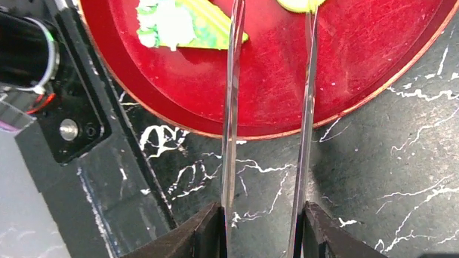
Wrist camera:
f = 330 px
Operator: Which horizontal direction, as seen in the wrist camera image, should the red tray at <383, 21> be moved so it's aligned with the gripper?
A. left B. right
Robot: A.
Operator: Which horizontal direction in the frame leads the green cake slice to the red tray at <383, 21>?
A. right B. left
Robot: A.
